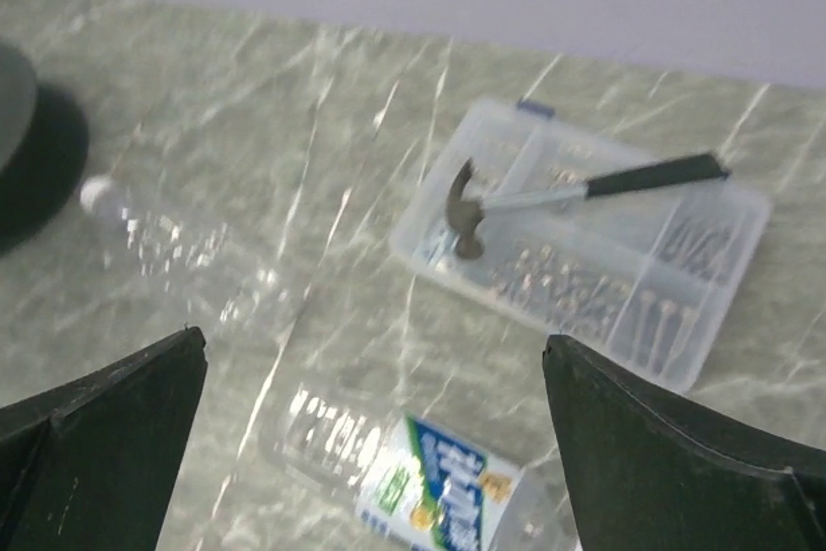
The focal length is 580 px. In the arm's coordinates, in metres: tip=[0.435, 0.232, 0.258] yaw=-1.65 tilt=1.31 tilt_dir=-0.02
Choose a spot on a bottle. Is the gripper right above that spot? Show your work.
Bottle: pixel (203, 266)
Going straight down, the gripper lands at: (460, 447)
Error right in the picture ~ -0.202 m
Error up in the picture ~ 0.149 m
Picture right, in the arm's axes = (cos(yaw), sin(yaw)) = (cos(-1.65), sin(-1.65)) = (-0.079, -0.997)
Picture up, in the arm's axes = (-sin(yaw), cos(yaw)) = (0.997, -0.079)
Move = error right * picture right + error up * picture up = -0.202 * (-0.079, -0.997) + 0.149 * (0.997, -0.079) = (0.165, 0.190) m
Goal = tip + move = (0.435, 0.232) + (0.165, 0.190) = (0.600, 0.422) m
Length of the move = sqrt(0.165**2 + 0.190**2) = 0.252 m
Lined up (within 0.02 m)? 0.252 >= 0.02, so no
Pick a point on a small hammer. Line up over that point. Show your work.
Small hammer: pixel (697, 167)
Going straight down, the gripper lands at: (460, 447)
Error right in the picture ~ 0.152 m
Error up in the picture ~ 0.161 m
Picture right, in the arm's axes = (cos(yaw), sin(yaw)) = (cos(-1.65), sin(-1.65)) = (-0.079, -0.997)
Picture up, in the arm's axes = (-sin(yaw), cos(yaw)) = (0.997, -0.079)
Move = error right * picture right + error up * picture up = 0.152 * (-0.079, -0.997) + 0.161 * (0.997, -0.079) = (0.149, -0.164) m
Goal = tip + move = (0.435, 0.232) + (0.149, -0.164) = (0.584, 0.068) m
Length of the move = sqrt(0.149**2 + (-0.164)**2) = 0.222 m
Lined up to begin with (within 0.02 m)? 0.222 >= 0.02, so no
